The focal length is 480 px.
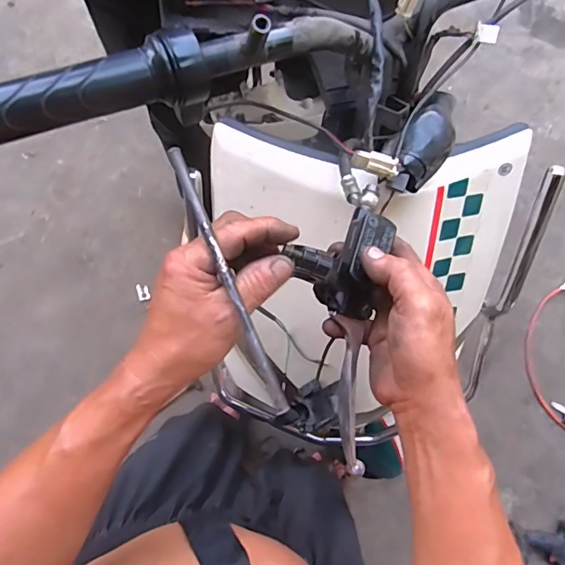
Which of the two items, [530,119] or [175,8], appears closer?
[175,8]

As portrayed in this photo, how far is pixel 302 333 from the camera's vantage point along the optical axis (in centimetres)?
58.6

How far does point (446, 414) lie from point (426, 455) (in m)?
0.031

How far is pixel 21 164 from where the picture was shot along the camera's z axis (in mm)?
1440

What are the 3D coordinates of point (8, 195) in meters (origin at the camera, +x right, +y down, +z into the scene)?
(-0.827, -0.264, 1.448)

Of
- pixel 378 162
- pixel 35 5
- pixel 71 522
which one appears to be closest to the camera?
pixel 71 522

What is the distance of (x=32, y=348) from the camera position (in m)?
1.381

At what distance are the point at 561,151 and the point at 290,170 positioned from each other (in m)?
1.264

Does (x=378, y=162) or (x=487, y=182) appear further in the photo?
(x=487, y=182)

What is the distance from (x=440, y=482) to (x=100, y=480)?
0.715ft

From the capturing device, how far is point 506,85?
4.771 ft

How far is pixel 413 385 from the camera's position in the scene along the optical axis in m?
0.307

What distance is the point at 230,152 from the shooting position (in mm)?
496

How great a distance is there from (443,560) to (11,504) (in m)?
0.269

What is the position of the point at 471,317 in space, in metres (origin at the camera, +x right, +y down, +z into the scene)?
(0.234, 0.044, 0.592)

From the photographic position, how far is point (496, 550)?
0.949 feet

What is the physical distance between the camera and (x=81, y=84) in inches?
11.13

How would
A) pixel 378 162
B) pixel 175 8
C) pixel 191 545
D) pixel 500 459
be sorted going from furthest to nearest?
1. pixel 500 459
2. pixel 175 8
3. pixel 378 162
4. pixel 191 545

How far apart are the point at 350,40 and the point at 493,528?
360 millimetres

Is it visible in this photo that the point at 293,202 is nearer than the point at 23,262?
Yes

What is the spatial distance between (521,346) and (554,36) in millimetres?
979

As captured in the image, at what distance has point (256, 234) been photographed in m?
0.311

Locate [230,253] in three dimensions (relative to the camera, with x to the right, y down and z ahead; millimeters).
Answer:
(-33, -19, 304)
